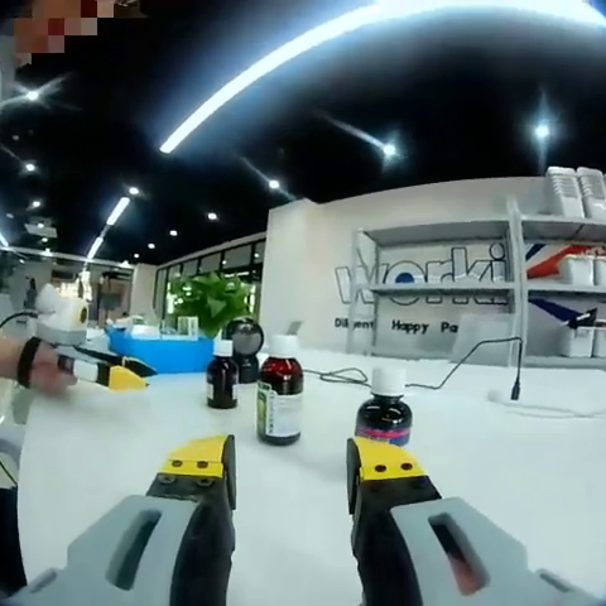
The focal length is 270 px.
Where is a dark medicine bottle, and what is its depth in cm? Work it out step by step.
Location: (279, 404)
Opposite edges: (258, 388), (302, 391)
Apparent size = sqrt((302 - 258)**2 + (391 - 388)**2) = 44 px
Physical size ~ 4.5 cm
Depth = focal length * physical size / apparent size = 270 * 4.5 / 44 = 27.6 cm
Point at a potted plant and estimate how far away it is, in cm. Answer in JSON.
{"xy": [215, 297], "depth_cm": 88.6}
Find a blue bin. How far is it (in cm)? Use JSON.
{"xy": [172, 356], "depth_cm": 54.4}
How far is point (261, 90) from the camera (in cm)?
172.1
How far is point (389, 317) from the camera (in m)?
2.735
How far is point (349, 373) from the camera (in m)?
0.699
